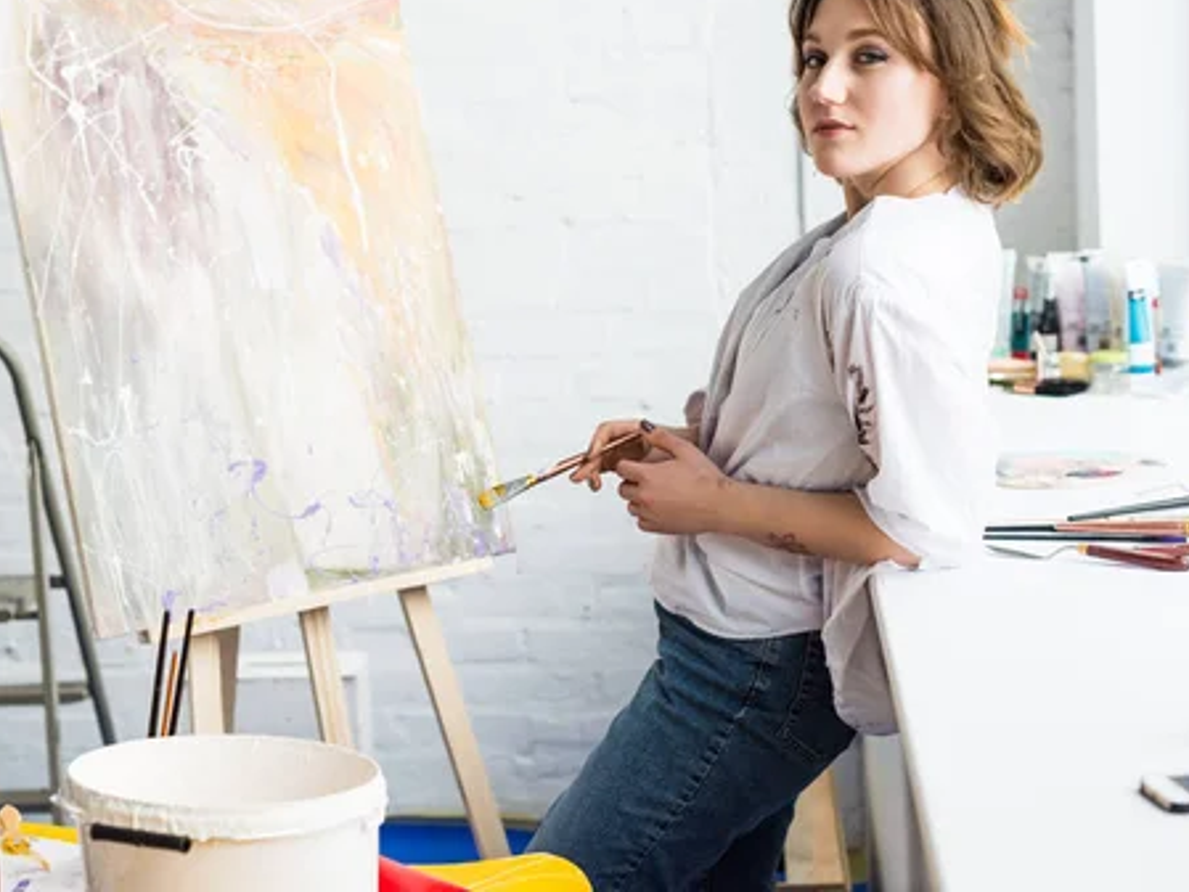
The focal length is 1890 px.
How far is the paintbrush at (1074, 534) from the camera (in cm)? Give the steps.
Edges: (984, 533), (1188, 534)
Real size across the view: about 20.7 cm
Apparent size = sqrt((1188 - 984)^2 + (534 - 533)^2) = 204 px
Distance from the camera = focal length * real size / apparent size = 1890 * 20.7 / 204 = 191.8 cm
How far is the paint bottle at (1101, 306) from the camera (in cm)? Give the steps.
Edges: (1100, 249), (1105, 348)
Real size across the view: about 16.3 cm
Apparent size = sqrt((1105 - 1100)^2 + (348 - 249)^2) = 99 px
Distance from the camera = focal length * real size / apparent size = 1890 * 16.3 / 99 = 311.2 cm
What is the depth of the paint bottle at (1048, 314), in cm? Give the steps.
Edges: (1044, 277), (1047, 352)
Real size across the view: about 12.6 cm
Apparent size = sqrt((1047 - 1044)^2 + (352 - 277)^2) = 75 px
Distance from the camera = focal length * real size / apparent size = 1890 * 12.6 / 75 = 317.5 cm
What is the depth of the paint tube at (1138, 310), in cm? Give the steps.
Edges: (1139, 259), (1140, 374)
Real size across the view: about 18.2 cm
Apparent size = sqrt((1140 - 1139)^2 + (374 - 259)^2) = 115 px
Distance from the camera = focal length * real size / apparent size = 1890 * 18.2 / 115 = 299.1 cm
